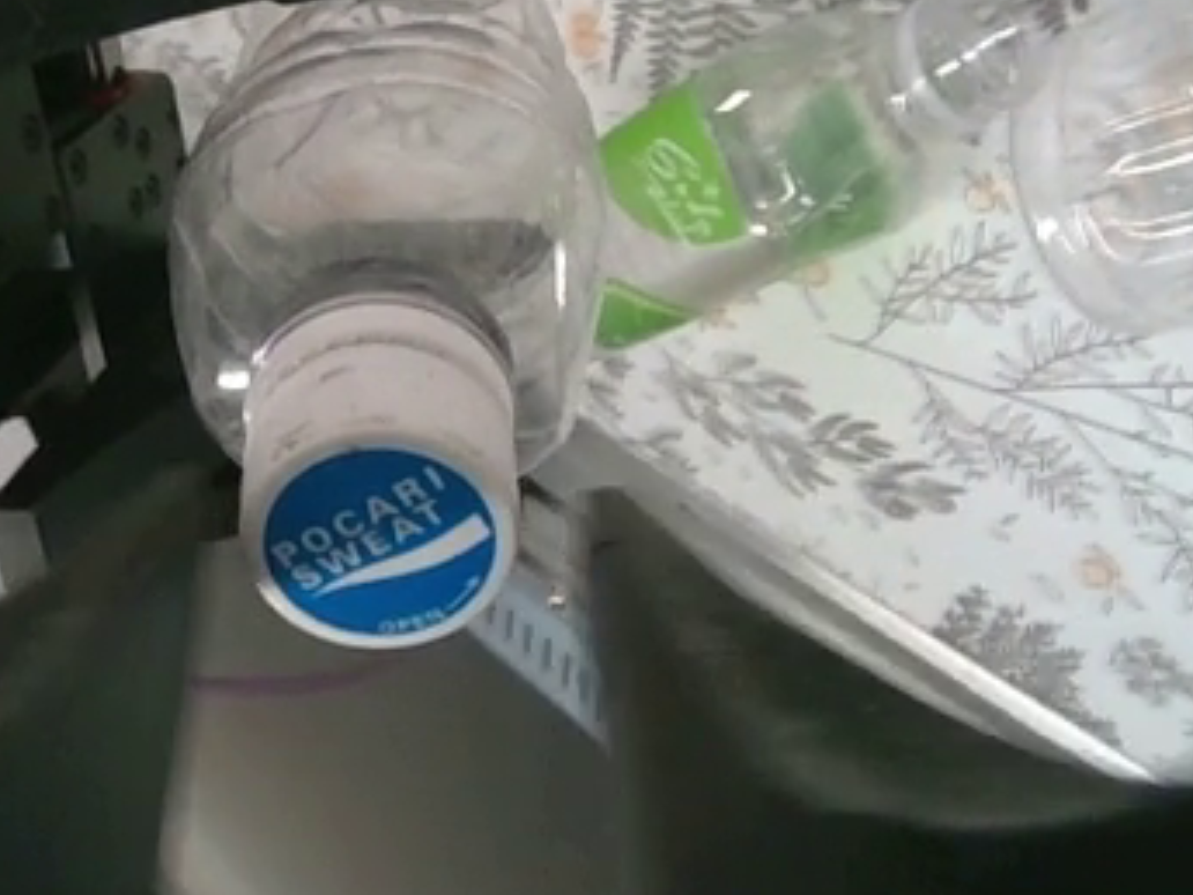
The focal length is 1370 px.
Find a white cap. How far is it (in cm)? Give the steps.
Pixel: (379, 404)
Endpoints: (381, 300), (381, 646)
Apparent span = 646 - 300 = 346 px
True span ≈ 3.8 cm
Distance = focal length × true span / apparent span = 1370 × 3.8 / 346 = 15.0 cm
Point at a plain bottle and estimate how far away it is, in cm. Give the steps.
Pixel: (386, 202)
Endpoints: (186, 357), (598, 275)
Apparent span = √((598 - 186)² + (357 - 275)²) = 420 px
True span ≈ 5.8 cm
Distance = focal length × true span / apparent span = 1370 × 5.8 / 420 = 18.9 cm
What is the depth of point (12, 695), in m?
0.09
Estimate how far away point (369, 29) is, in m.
0.20
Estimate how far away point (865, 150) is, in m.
0.34
